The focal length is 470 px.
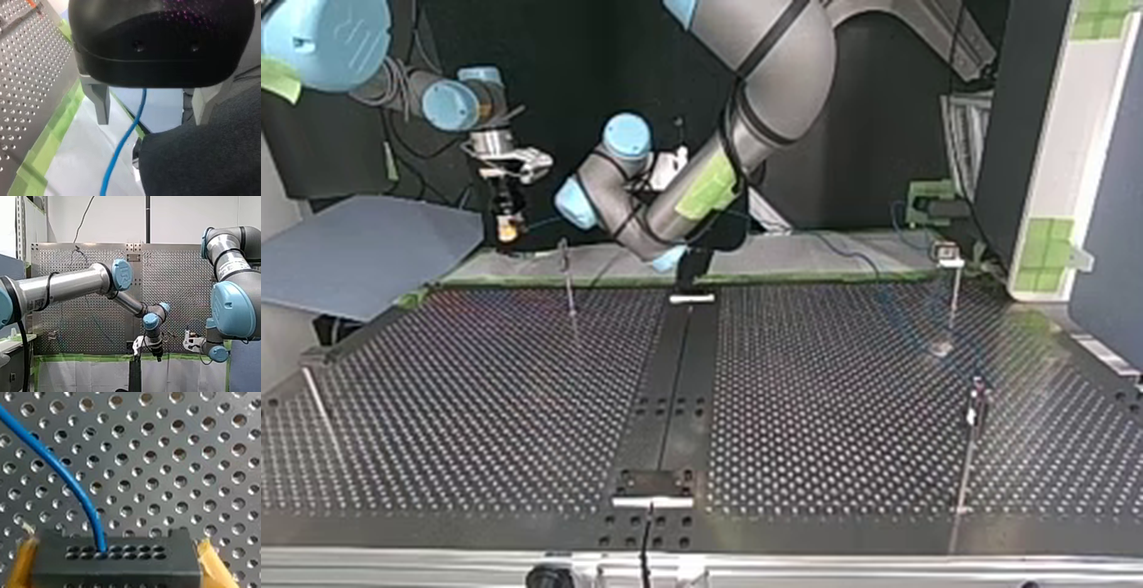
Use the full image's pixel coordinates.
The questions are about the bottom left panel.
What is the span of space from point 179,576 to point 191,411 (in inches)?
8.58

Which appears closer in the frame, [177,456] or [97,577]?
[97,577]

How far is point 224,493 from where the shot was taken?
1.110 ft

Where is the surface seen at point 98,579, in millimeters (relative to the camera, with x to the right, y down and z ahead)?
(-8, 22, 114)

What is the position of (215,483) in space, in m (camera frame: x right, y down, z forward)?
(0.060, -0.005, 0.333)

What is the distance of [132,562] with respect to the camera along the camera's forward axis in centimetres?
11.7

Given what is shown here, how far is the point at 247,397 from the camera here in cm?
31.0

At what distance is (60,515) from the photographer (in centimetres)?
34.3

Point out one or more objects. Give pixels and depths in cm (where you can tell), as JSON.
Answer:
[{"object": "blue cable", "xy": [0, 417]}, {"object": "black connector", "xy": [117, 570], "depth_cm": 11.4}]

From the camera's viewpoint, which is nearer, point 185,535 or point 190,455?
point 185,535

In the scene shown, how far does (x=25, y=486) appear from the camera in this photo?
0.334 metres

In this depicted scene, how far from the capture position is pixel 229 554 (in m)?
0.355

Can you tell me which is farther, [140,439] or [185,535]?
[140,439]

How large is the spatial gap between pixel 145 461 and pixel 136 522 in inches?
1.87

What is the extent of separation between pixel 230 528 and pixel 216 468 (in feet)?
0.157

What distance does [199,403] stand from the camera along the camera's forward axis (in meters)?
0.312

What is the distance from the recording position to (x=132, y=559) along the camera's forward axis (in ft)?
0.391

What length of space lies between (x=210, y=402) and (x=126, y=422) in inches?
2.23
